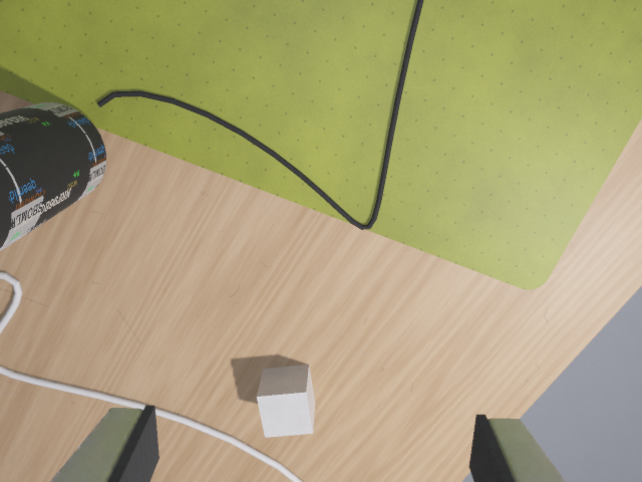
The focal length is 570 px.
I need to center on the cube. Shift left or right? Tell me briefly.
left
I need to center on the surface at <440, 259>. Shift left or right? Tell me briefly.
right
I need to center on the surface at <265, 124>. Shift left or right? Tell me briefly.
left
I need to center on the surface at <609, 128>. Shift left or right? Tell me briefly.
right
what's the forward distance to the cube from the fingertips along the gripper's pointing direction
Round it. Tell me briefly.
Approximately 19 cm.
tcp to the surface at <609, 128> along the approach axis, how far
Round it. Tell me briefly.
Roughly 21 cm.
